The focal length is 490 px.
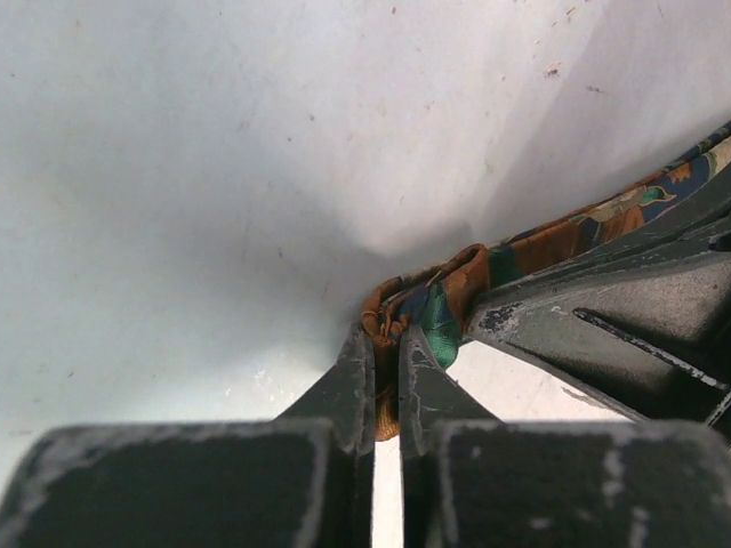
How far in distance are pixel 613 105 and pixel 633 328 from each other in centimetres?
10.9

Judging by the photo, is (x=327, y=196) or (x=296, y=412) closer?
(x=296, y=412)

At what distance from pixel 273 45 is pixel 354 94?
0.082 ft

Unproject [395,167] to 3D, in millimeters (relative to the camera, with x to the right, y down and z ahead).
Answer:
(9, -32, 148)

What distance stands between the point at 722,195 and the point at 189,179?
15.6 centimetres

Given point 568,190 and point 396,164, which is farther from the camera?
point 568,190

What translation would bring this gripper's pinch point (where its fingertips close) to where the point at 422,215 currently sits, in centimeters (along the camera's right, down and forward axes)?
(1.1, -3.7, 1.1)

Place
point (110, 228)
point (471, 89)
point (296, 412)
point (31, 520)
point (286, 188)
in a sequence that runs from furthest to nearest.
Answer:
point (471, 89) > point (286, 188) > point (110, 228) > point (296, 412) > point (31, 520)

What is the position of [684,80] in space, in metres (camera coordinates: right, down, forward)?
(0.160, -0.097, 0.233)

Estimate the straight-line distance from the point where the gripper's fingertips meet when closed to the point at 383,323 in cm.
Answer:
0.9

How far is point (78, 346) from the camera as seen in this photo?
0.113 meters

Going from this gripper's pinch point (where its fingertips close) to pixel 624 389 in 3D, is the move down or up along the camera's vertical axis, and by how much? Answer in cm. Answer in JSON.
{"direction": "down", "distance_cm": 2.1}

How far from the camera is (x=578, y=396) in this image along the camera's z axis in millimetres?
272

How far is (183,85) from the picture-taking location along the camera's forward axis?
0.355 feet

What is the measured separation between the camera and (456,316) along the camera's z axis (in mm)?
158

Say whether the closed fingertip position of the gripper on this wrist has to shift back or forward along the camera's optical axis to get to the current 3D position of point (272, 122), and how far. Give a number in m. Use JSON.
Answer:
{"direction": "back", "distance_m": 0.027}

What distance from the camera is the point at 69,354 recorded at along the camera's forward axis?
0.113m

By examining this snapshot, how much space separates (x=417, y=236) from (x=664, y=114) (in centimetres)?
16.1

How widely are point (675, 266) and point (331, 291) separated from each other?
99mm

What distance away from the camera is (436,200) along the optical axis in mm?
162

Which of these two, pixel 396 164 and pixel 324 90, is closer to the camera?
pixel 324 90

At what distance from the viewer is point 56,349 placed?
0.364 ft

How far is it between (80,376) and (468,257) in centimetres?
11.9

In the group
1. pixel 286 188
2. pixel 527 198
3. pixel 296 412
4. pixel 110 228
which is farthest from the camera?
pixel 527 198

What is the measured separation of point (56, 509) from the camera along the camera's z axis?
0.106 ft

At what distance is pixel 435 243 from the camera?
168 millimetres

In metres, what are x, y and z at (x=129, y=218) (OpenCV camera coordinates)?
(-0.051, -0.012, 0.111)
